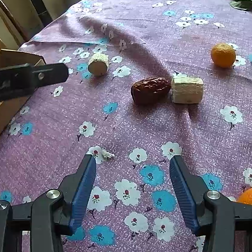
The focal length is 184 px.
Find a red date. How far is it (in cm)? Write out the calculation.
Position in the image: (150, 91)
Edge pixels: (149, 77), (152, 105)
Span in pixels = √((152 − 149)² + (105 − 77)²) = 28 px
True span ≈ 3.0 cm
Depth = focal length × true span / span in pixels = 184 × 3.0 / 28 = 19.7 cm
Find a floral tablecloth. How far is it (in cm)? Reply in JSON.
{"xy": [194, 144], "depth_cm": 16.0}
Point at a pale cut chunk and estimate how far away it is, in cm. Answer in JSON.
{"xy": [187, 90], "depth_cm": 18.0}
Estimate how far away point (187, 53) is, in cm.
24.5
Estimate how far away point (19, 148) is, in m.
0.214
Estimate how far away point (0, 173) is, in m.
0.198
